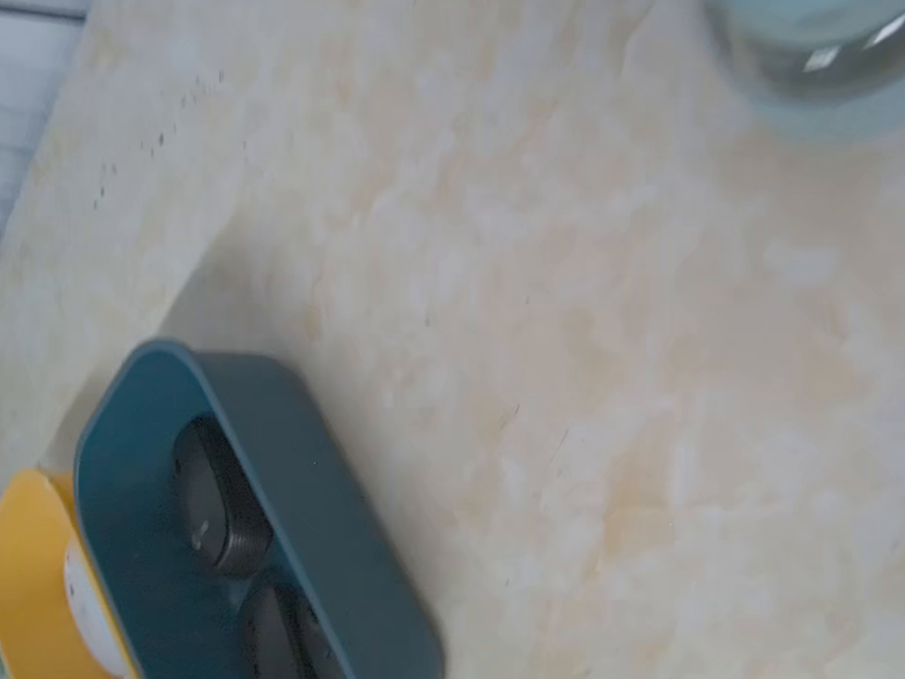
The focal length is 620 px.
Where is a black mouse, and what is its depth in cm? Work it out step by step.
Location: (227, 527)
Endpoints: (180, 433), (249, 574)
Span in the image = sqrt((249 - 180)**2 + (574 - 433)**2) = 157 px
Real span ~ 8.8 cm
Depth = focal length * real span / span in the image = 620 * 8.8 / 157 = 34.8 cm
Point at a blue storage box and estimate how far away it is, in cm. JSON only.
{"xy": [172, 603], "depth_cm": 36.3}
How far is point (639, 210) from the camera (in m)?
0.249
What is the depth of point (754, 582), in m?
0.243
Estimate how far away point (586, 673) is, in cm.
28.5
